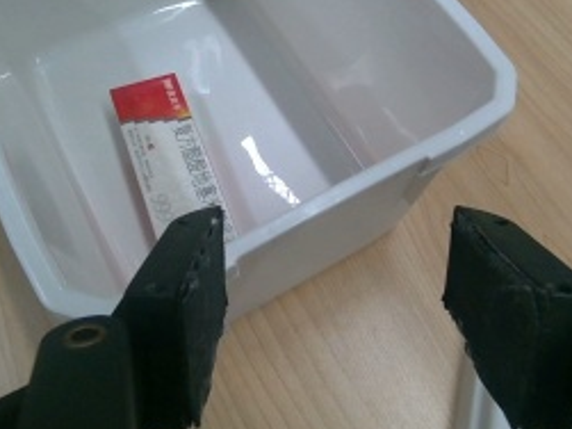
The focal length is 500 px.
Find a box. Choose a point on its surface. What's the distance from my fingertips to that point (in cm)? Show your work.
Where the fingertips would meet: pixel (334, 245), depth: about 11.2 cm
Box: pixel (172, 154), depth: about 27.2 cm
Ahead = object depth - fingertip depth = 27.2 - 11.2 = 16.0 cm
Right of the fingertips: about -7.6 cm
Down from the fingertips: about -4.1 cm
Straight-line distance = sqrt(ahead^2 + right^2 + down^2) = sqrt(16.0^2 + (-7.6)^2 + (-4.1)^2) = 18.2 cm
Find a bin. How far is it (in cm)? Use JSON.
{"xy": [484, 90], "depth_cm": 18.9}
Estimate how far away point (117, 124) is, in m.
0.307
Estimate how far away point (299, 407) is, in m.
0.250
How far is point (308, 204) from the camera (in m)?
0.154
